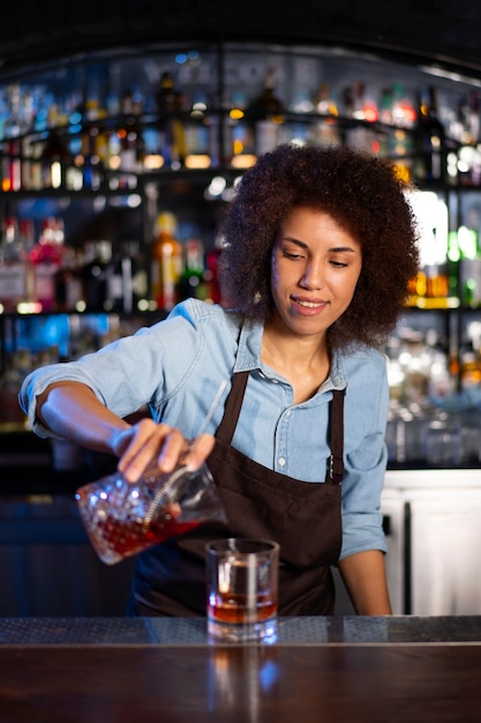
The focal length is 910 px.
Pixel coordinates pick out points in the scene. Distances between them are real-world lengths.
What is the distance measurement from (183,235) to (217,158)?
0.41 meters

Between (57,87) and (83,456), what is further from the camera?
(57,87)

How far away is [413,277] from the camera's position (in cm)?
179

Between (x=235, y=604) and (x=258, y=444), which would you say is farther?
(x=258, y=444)

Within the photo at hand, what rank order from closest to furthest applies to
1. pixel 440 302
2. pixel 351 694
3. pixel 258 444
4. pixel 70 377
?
1. pixel 351 694
2. pixel 70 377
3. pixel 258 444
4. pixel 440 302

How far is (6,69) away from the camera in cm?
389

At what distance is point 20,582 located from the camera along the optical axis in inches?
113

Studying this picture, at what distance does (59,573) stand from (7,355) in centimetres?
137

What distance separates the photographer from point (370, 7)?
3738mm

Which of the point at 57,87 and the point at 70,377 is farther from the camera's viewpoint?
the point at 57,87

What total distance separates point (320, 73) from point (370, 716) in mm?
3510

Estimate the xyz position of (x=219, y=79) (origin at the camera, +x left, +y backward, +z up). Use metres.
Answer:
(0.08, -3.69, 1.14)

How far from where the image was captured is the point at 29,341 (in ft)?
13.0

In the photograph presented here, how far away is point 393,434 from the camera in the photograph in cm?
311

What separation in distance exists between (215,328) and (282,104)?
259cm

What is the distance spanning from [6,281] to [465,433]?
5.83 feet

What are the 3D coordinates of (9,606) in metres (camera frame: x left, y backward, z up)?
(0.72, -2.87, -0.77)

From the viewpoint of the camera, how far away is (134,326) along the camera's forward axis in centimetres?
385

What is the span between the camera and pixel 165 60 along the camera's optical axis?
4008 millimetres

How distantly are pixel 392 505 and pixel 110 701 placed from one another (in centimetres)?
205

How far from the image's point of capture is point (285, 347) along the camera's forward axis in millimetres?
1699

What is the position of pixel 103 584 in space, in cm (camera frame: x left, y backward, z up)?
(43, -285, -70)

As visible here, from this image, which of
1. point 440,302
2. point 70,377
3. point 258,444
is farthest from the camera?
point 440,302
